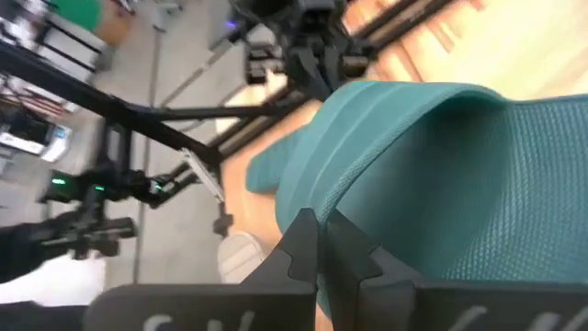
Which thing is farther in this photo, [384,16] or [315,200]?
[384,16]

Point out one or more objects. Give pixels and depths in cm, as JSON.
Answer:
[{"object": "wide strap", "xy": [342, 188], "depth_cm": 9.5}]

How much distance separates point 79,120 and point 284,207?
5691 mm

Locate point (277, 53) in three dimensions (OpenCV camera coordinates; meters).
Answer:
(-0.019, -0.150, 0.392)

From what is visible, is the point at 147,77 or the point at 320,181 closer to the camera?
the point at 320,181

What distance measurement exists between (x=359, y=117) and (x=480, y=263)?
84 mm

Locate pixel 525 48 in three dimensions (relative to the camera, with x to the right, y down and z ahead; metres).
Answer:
(0.337, -0.171, 0.424)

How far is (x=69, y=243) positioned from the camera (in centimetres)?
63.2

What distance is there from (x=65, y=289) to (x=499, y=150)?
310.5 centimetres

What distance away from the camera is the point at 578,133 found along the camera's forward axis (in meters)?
0.112

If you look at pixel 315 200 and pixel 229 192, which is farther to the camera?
pixel 229 192

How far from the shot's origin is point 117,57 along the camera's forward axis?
191.01 inches

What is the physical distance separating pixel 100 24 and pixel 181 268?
4561mm

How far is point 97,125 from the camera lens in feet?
2.770

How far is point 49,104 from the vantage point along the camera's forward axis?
4.609 m

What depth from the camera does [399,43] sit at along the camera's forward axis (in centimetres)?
55.8

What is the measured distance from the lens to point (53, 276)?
235.2cm

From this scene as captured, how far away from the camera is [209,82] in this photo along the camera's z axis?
2.809m
